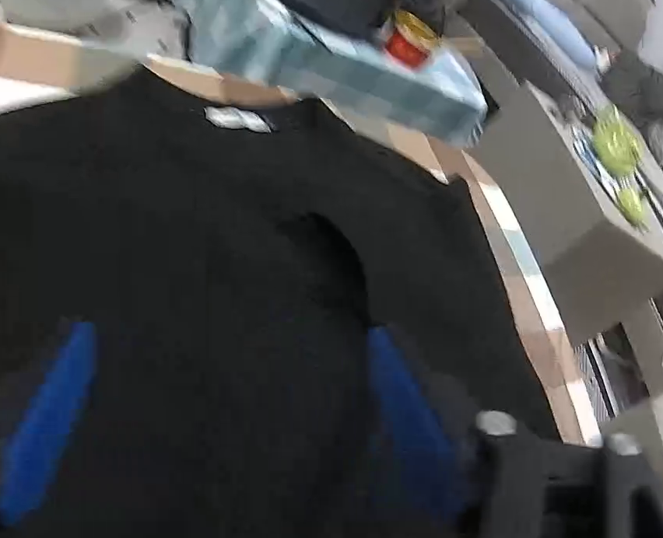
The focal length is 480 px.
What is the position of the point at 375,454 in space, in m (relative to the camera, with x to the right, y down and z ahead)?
(0.030, 0.111, 0.274)

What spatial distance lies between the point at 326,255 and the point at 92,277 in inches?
6.42

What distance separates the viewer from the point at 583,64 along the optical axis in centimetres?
224.2

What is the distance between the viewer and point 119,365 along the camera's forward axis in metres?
0.218

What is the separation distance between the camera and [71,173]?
0.255m

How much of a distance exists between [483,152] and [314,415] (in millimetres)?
842

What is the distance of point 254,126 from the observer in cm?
38.9

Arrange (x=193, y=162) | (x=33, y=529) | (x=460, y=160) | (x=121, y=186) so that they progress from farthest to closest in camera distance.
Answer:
(x=460, y=160) → (x=193, y=162) → (x=121, y=186) → (x=33, y=529)

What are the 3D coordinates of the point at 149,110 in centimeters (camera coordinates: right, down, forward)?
(-12.8, -11.3, 31.1)

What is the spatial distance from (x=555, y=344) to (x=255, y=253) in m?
0.354

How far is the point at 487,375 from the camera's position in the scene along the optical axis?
1.206ft

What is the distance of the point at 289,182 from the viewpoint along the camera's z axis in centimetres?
36.4

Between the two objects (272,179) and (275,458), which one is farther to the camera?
(272,179)

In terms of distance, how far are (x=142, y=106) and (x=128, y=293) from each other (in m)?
0.149

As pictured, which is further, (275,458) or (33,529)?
(275,458)

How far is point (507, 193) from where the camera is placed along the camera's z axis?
0.887m

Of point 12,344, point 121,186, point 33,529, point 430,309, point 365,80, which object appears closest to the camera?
point 33,529

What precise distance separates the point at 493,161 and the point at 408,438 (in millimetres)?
938

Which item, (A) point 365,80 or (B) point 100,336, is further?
(A) point 365,80

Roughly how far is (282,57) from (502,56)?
1701 millimetres

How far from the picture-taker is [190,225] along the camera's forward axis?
0.289m

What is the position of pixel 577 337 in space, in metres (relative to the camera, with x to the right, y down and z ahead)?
(0.534, 0.158, 0.934)

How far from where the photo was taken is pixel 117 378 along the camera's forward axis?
21.5 cm
